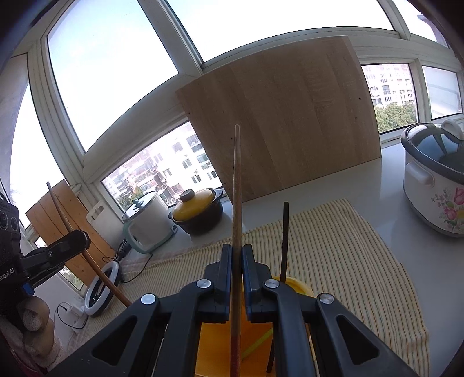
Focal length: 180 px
1. Should the yellow tub at (215, 348) go down or up in the frame in order to reach the yellow lid?
up
2. The yellow tub at (215, 348) stays put; to reach it, must the yellow lid move farther from the camera or closer to it?
closer
